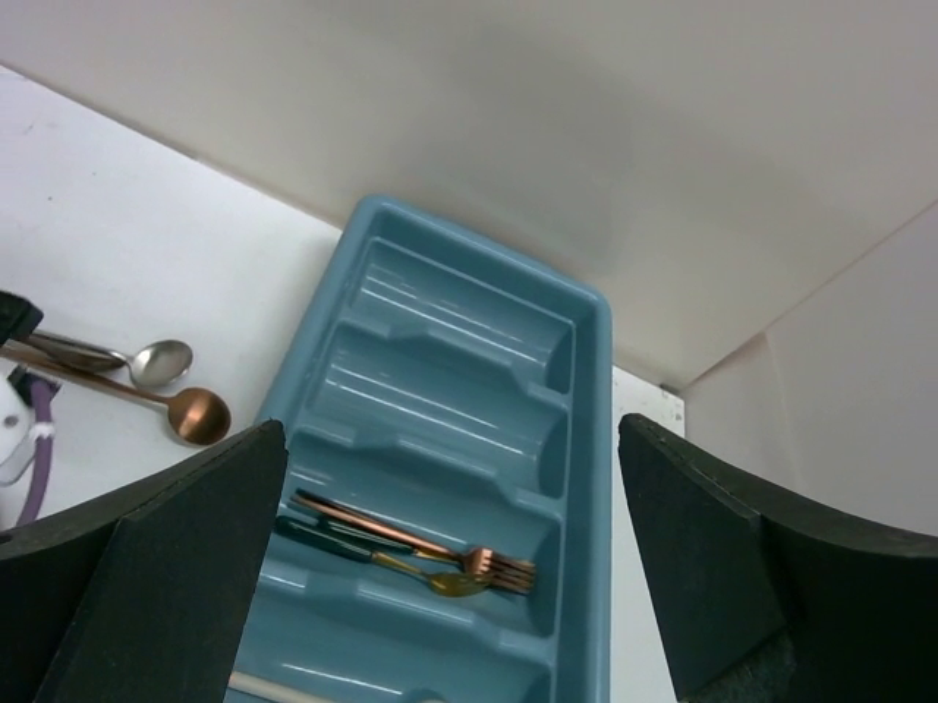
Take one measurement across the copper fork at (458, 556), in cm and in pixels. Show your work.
Physical span ≈ 19.1 cm
Edges: (321, 513), (534, 581)
Span in pixels = √((534 - 321)² + (581 - 513)²) = 224 px
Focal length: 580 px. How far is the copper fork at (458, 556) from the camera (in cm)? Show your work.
Distance from the camera = focal length × physical span / span in pixels = 580 × 19.1 / 224 = 49.5 cm
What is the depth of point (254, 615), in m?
0.405
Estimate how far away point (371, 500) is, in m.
0.495
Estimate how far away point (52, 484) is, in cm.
41.9
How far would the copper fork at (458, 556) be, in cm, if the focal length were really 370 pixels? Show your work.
Distance from the camera = focal length × physical span / span in pixels = 370 × 19.1 / 224 = 31.5 cm
